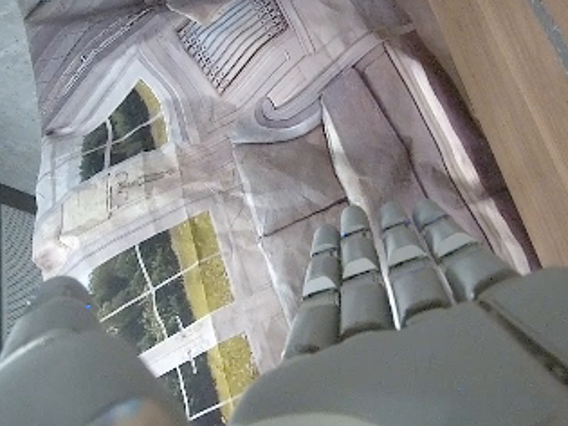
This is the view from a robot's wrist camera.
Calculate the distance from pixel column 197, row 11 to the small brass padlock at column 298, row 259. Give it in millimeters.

I don't see the small brass padlock anywhere in the frame.

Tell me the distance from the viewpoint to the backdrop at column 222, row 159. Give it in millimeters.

725 millimetres.

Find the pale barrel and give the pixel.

I can't answer that: there isn't a pale barrel in the photo.

